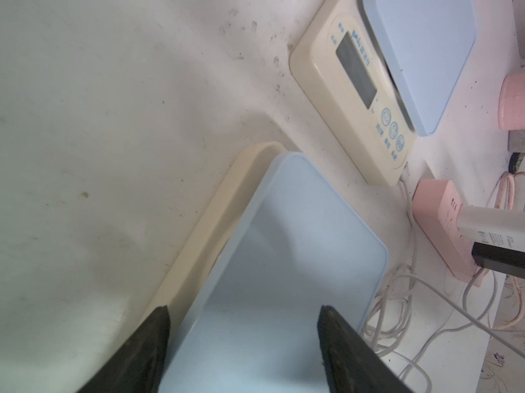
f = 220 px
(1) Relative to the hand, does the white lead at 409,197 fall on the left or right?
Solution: right
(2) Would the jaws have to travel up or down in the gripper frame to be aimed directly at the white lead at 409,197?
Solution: down
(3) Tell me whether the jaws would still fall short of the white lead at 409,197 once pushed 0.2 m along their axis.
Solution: nope
